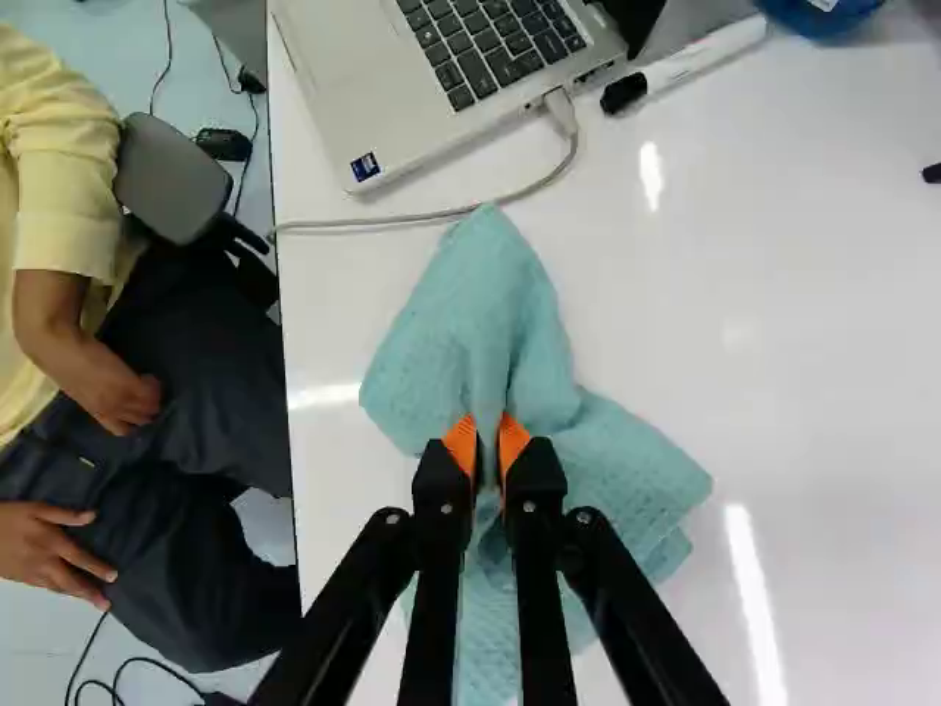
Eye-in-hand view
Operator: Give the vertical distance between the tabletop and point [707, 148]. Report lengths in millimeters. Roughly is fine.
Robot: ~0mm
